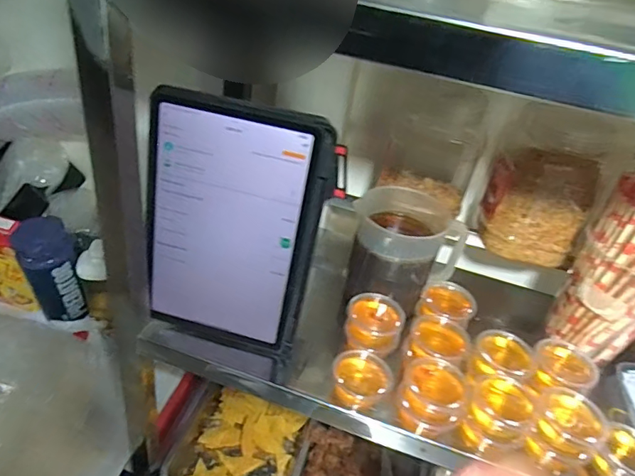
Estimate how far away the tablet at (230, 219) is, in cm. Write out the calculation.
Endpoints: (245, 101), (245, 347)
True size ≈ 25.3 cm
Apparent size = 347 - 101 = 246 px
Focal length ≈ 480 px
Depth = focal length · true size / apparent size = 480 · 25.3 / 246 = 49.4 cm
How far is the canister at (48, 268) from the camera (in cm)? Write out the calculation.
Endpoints: (31, 218), (77, 320)
True size ≈ 19.9 cm
Apparent size = √((77 - 31)² + (320 - 218)²) = 112 px
Depth = focal length · true size / apparent size = 480 · 19.9 / 112 = 85.3 cm
